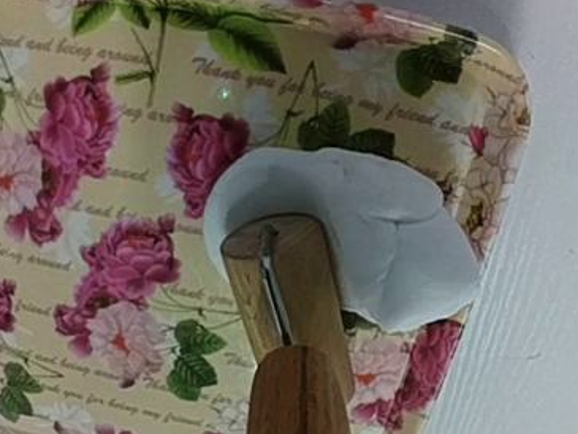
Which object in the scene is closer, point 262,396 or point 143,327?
point 262,396

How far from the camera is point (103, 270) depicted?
0.183 m

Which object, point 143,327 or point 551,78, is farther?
point 143,327

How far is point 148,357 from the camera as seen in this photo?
19.5cm

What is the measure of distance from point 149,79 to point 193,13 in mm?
24

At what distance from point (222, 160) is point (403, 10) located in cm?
7.2

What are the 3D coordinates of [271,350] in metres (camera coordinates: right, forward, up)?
(-0.004, 0.131, -0.033)

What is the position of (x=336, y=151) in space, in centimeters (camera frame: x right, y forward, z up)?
(1.4, 16.0, 1.9)

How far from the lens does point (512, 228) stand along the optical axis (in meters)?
0.177

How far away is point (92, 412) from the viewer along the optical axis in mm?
206

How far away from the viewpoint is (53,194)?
174 millimetres

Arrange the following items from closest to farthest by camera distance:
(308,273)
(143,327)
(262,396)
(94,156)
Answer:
(262,396), (308,273), (94,156), (143,327)

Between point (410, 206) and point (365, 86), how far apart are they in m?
0.039

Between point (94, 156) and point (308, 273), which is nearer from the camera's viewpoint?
point (308, 273)

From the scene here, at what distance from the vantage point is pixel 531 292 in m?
0.184

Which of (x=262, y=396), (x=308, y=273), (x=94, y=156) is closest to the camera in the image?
(x=262, y=396)

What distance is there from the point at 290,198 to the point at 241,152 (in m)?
0.022

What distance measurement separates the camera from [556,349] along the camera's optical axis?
0.192 metres

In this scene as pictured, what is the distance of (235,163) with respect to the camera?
0.551 feet

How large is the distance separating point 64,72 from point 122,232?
5.6cm

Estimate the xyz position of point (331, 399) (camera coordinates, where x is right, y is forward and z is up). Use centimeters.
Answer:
(0.9, 11.3, -3.9)

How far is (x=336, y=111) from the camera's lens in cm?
16.3

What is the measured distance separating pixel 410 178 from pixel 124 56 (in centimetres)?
9.5
